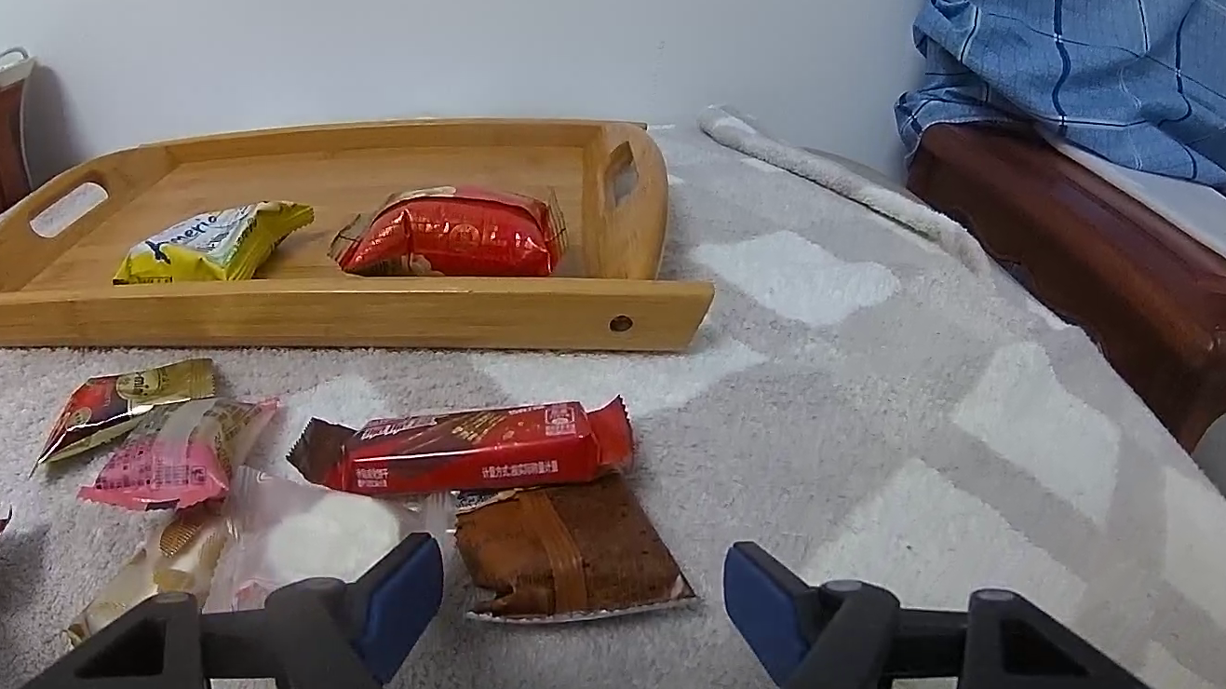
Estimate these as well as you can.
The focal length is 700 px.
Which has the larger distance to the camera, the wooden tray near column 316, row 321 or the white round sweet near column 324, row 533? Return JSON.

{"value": "wooden tray"}

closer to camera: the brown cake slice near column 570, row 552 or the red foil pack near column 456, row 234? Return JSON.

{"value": "brown cake slice"}

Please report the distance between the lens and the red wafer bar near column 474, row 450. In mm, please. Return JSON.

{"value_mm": 181}

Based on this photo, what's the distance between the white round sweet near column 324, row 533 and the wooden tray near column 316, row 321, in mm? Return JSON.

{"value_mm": 103}

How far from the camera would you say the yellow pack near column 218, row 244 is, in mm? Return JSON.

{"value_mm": 268}

